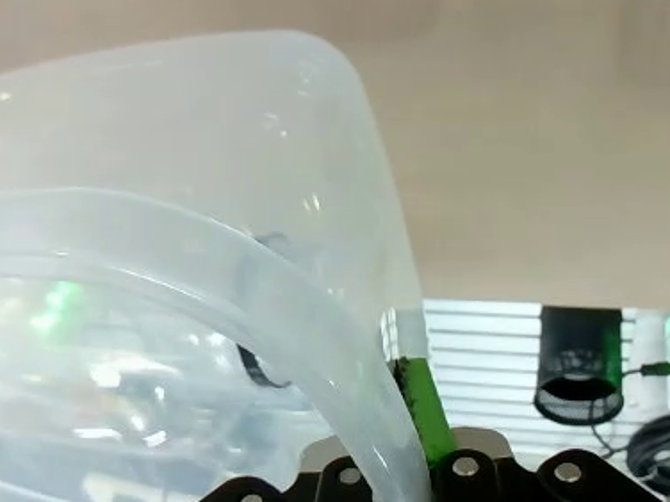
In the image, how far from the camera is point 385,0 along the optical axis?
282mm

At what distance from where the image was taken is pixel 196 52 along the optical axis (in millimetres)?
322

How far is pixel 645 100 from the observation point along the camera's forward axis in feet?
0.908

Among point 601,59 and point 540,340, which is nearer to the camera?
point 601,59

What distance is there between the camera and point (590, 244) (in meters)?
0.346

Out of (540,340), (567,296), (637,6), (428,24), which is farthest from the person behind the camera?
(540,340)

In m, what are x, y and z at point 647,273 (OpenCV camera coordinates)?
(0.182, 0.013, 0.348)

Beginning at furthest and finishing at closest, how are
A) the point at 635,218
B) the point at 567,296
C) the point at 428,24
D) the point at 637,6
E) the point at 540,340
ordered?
the point at 540,340 → the point at 567,296 → the point at 635,218 → the point at 428,24 → the point at 637,6

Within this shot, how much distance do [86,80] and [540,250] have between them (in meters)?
0.280

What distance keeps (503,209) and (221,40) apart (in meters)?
0.176

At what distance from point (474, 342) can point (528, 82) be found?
41.0cm

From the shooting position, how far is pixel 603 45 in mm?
266

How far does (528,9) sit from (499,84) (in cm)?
4.2

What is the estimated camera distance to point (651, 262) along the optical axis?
343 millimetres

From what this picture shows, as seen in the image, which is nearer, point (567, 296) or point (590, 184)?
point (590, 184)

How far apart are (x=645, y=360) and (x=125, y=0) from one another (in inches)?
20.25

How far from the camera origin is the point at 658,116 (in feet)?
0.922

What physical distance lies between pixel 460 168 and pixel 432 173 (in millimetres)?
16

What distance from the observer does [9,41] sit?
0.354 meters

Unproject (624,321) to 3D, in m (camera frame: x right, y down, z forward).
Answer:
(0.266, 0.065, 0.555)

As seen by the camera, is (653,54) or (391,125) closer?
(653,54)

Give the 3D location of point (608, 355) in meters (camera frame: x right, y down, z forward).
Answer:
(0.239, 0.092, 0.528)

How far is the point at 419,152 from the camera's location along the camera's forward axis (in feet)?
1.103
